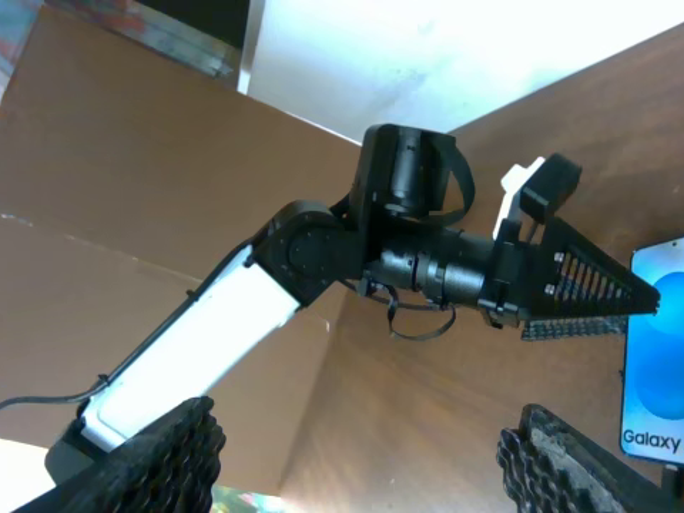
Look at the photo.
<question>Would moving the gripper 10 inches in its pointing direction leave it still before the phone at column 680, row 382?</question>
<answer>nope</answer>
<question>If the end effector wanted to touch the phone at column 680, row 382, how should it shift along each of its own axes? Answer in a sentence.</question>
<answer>In the end effector's own frame, reaching the phone at column 680, row 382 takes a move of 8.0 inches right, 5.1 inches down and 6.6 inches forward.</answer>
